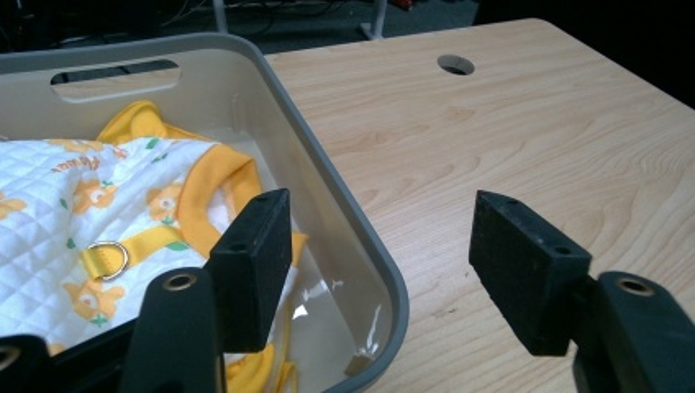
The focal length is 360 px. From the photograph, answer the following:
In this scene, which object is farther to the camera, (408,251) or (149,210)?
(408,251)

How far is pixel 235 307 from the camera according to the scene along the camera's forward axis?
2.87 inches

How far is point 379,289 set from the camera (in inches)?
6.62

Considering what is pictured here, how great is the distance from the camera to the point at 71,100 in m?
0.25

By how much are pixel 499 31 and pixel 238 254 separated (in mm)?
588

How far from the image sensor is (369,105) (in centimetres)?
37.9

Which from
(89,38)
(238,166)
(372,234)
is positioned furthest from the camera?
(89,38)

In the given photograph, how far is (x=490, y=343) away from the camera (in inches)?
9.11

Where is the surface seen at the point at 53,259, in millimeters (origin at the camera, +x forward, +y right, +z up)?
(176, -146, -32)

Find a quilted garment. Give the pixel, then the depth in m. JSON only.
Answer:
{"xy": [89, 221], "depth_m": 0.205}

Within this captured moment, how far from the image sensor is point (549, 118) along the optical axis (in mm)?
402

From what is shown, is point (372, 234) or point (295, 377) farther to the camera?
point (295, 377)

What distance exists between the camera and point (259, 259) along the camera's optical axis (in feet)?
0.24

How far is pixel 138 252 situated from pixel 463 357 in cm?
20.9

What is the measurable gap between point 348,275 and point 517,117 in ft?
0.99

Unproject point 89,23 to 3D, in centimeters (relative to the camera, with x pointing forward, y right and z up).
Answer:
(140.9, -102.8, 69.1)

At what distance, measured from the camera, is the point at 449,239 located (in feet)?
0.92

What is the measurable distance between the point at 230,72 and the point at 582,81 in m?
0.45
